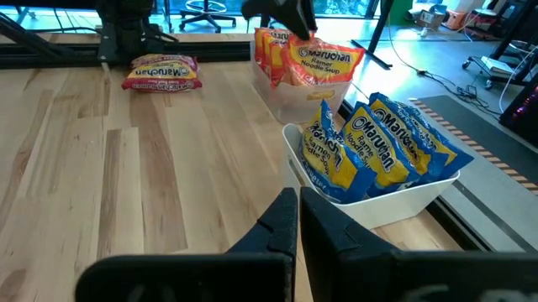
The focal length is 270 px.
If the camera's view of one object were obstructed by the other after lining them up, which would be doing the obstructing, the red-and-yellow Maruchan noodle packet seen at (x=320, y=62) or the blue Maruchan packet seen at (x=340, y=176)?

the blue Maruchan packet

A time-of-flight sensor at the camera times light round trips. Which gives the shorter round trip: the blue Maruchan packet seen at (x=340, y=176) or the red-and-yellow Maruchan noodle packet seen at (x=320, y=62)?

the blue Maruchan packet

